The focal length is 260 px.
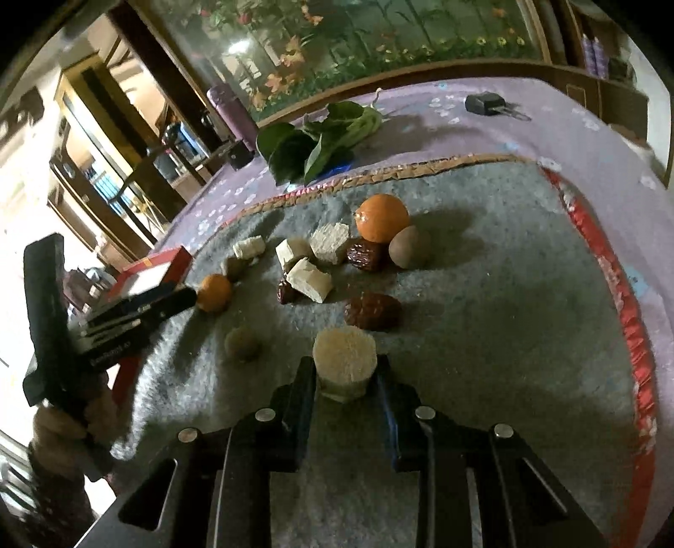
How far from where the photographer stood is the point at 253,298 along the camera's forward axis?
201 mm

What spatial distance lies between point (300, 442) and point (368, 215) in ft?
0.433

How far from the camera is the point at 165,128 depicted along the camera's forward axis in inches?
55.82

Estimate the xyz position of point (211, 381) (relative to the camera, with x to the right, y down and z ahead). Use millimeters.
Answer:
(-92, 59, 166)

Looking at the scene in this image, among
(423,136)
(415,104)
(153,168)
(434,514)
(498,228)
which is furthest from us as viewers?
(153,168)

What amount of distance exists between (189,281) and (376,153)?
10.62 inches

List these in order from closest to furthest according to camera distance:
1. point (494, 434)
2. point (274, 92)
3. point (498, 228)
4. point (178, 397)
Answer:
point (494, 434) < point (498, 228) < point (178, 397) < point (274, 92)

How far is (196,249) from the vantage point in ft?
1.125

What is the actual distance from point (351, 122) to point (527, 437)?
0.353m

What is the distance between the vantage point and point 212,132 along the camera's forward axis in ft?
4.312

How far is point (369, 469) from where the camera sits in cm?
9.8

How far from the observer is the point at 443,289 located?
13.7 centimetres

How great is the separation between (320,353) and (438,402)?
58mm

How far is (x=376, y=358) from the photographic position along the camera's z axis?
0.105 m

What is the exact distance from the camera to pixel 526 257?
12.2 centimetres

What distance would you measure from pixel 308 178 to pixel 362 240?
0.486 feet

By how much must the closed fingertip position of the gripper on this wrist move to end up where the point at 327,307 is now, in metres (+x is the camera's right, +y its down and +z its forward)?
(-0.008, -0.032, 0.035)

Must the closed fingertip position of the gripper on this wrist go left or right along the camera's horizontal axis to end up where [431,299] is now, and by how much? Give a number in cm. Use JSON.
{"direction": "right", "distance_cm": 5.0}

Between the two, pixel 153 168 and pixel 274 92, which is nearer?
pixel 153 168

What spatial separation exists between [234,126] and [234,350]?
62.8cm

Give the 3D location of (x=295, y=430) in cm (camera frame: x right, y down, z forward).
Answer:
(-1.3, 3.9, 7.0)

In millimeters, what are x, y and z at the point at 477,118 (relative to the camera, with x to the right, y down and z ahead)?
(188, -247, 252)

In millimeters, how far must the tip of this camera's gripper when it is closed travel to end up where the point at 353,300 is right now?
40

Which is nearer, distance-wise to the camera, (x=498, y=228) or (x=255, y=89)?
(x=498, y=228)

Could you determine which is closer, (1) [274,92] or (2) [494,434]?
(2) [494,434]

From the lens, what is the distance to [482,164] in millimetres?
169

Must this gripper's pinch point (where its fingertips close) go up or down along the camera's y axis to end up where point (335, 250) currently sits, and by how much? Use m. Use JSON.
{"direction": "up", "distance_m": 0.069}
